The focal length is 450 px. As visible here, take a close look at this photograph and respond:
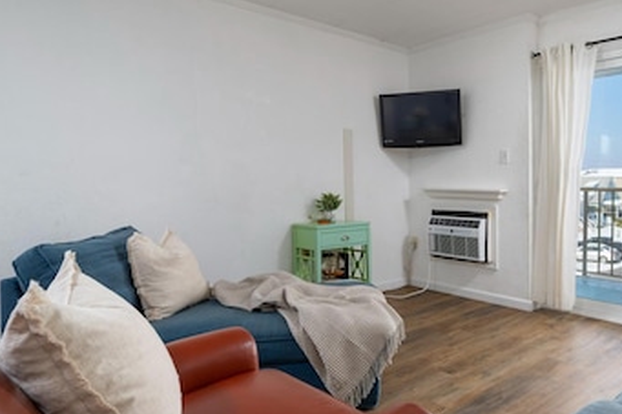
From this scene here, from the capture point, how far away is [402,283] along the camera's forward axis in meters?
4.53

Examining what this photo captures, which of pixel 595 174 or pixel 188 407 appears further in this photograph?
pixel 595 174

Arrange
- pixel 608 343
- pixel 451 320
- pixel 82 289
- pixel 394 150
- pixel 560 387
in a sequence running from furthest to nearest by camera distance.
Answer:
pixel 394 150
pixel 451 320
pixel 608 343
pixel 560 387
pixel 82 289

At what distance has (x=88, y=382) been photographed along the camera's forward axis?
3.04ft

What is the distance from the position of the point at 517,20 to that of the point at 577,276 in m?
2.23

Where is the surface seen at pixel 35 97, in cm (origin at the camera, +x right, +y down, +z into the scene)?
(-152, -64, 294)

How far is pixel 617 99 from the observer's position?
3159 millimetres

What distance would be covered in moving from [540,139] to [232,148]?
248 centimetres

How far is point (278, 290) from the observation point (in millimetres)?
2361

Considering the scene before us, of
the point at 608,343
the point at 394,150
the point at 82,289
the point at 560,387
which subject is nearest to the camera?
the point at 82,289

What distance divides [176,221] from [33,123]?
38.5 inches

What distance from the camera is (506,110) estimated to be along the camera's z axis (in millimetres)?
3600

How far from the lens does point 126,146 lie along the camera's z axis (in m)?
3.20

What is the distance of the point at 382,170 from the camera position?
14.4 feet

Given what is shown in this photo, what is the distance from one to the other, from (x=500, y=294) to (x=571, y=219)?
0.93 meters

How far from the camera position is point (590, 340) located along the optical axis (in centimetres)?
280

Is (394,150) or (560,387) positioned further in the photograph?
(394,150)

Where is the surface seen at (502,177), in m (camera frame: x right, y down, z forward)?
(1.69, -0.26, 3.68)

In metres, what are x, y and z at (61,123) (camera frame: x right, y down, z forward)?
(-1.42, -0.51, 3.01)

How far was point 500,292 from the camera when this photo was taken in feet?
12.2

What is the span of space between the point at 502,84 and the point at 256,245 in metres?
2.47

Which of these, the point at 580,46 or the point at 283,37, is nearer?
the point at 580,46

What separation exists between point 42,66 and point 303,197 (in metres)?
1.94
